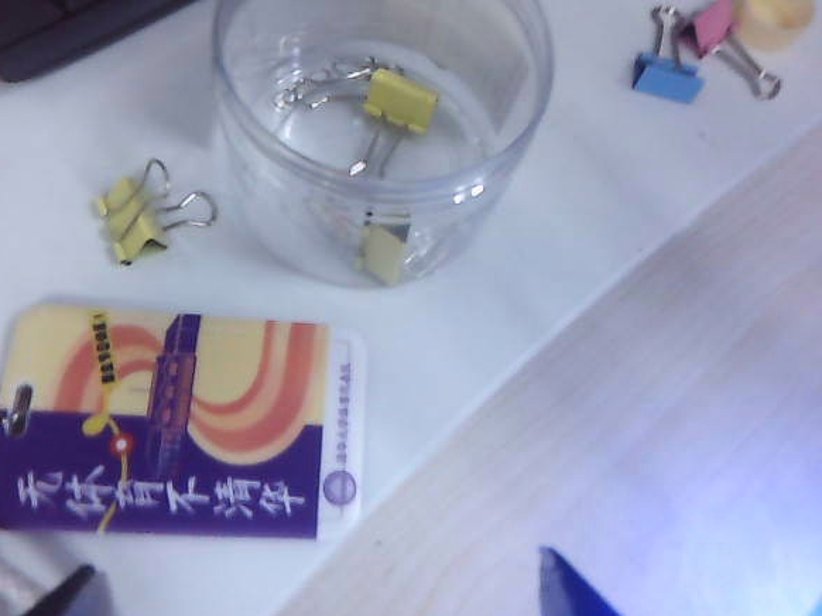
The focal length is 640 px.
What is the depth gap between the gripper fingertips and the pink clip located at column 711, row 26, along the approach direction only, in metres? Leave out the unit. 0.240
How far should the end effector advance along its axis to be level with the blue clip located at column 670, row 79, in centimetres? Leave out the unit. 21.7
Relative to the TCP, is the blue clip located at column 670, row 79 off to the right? Yes.
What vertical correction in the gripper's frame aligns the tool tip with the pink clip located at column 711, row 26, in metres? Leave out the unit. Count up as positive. 0.055
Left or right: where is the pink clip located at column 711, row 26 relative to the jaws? right
